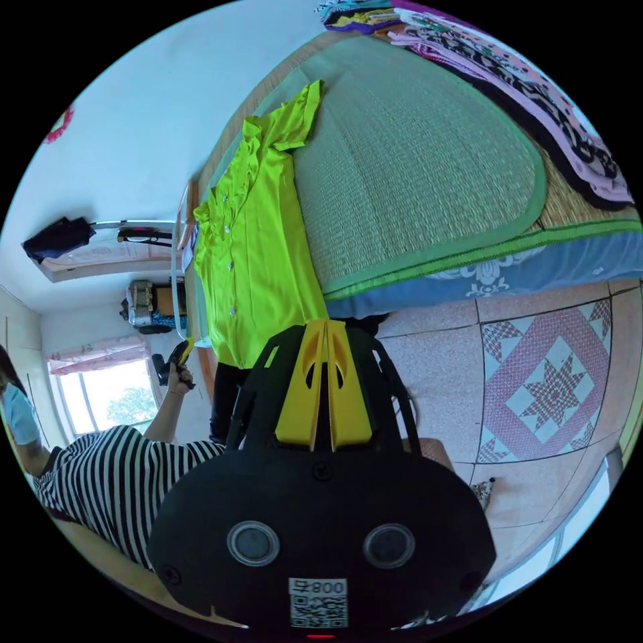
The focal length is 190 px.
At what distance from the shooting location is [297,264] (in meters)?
0.361

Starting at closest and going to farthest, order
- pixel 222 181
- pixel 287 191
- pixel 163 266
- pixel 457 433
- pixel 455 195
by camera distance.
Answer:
pixel 455 195 → pixel 287 191 → pixel 222 181 → pixel 457 433 → pixel 163 266

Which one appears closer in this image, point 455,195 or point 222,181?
point 455,195

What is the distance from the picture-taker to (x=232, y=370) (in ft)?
2.209

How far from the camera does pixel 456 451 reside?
88.1cm

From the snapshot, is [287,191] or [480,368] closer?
[287,191]

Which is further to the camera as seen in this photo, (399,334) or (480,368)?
(399,334)

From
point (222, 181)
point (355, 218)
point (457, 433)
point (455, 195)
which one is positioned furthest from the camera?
point (457, 433)

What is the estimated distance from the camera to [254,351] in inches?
21.06

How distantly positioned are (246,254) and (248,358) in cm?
33.2

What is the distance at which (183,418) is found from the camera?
3.173m

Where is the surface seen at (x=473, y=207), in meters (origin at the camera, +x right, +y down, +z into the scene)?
(0.195, -0.157, 0.167)

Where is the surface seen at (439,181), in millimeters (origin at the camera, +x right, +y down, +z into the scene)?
(162, -207, 186)

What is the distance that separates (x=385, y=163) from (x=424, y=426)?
1311mm

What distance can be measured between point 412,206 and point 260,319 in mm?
429

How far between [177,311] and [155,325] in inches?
94.94

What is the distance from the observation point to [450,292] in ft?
0.821

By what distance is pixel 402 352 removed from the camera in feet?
3.500

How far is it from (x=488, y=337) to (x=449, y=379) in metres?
0.314

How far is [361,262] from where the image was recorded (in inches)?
11.33

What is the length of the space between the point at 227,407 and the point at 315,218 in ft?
2.295

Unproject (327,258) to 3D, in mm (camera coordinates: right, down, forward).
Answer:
(6, -130, 333)

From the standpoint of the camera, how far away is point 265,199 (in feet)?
1.448
